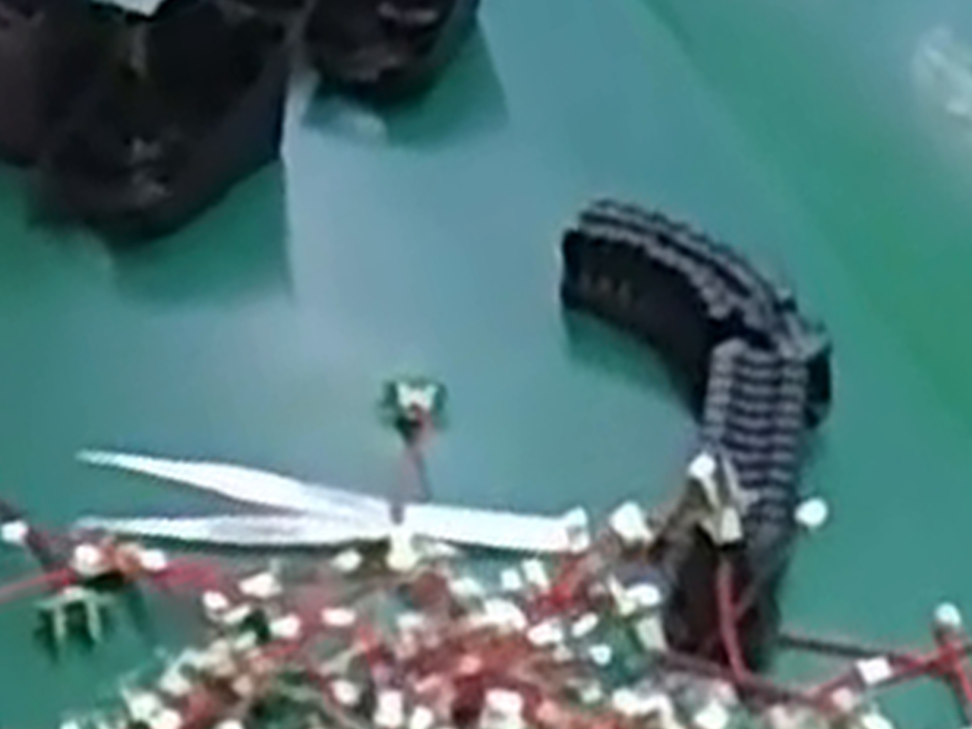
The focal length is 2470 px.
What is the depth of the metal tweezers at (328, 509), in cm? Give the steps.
Opposite edges: (81, 463), (588, 518)
True span across the view ≈ 10.9 cm
Apparent span = √((588 - 81)² + (518 - 463)²) = 510 px
Distance = focal length × true span / apparent span = 2470 × 10.9 / 510 = 52.8 cm
